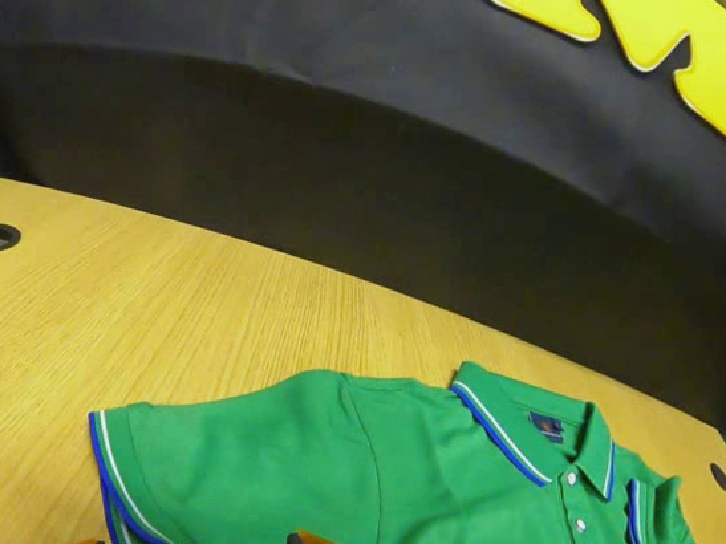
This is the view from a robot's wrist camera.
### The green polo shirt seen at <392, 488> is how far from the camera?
Maybe 171 millimeters.

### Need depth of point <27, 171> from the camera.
The depth is 315 millimeters.

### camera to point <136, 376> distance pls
It's 168 millimeters away.

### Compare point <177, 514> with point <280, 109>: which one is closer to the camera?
The nearer one is point <177, 514>.

